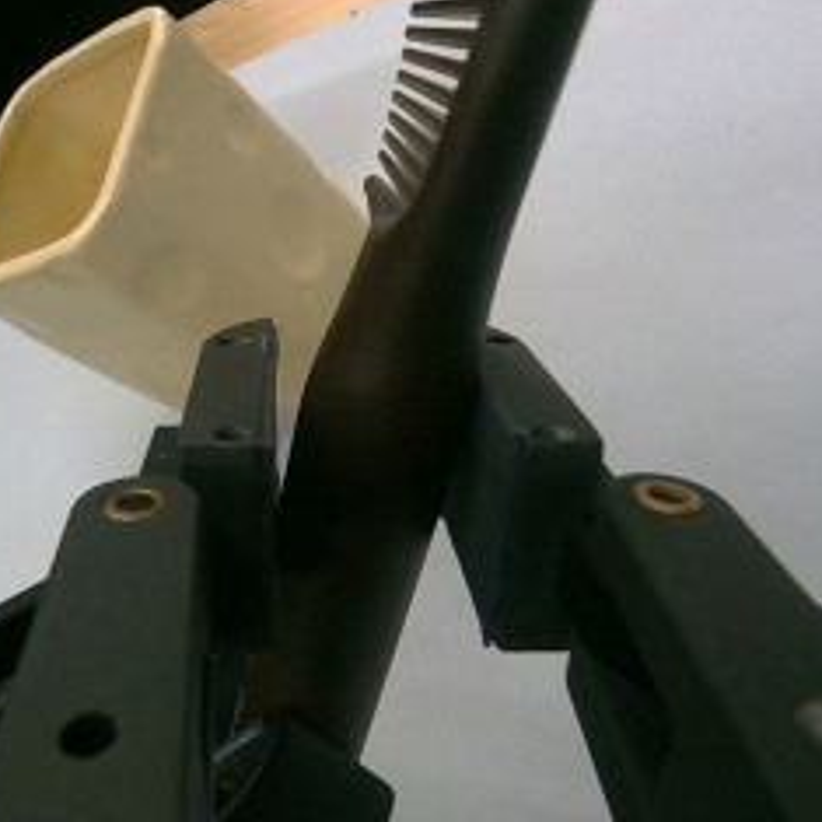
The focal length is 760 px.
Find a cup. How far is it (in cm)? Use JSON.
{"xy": [141, 208], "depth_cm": 19.0}
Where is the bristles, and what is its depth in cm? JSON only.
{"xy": [428, 89], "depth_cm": 9.1}
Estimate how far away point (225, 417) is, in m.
0.084
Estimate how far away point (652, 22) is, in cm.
24.3
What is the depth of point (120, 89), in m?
0.241
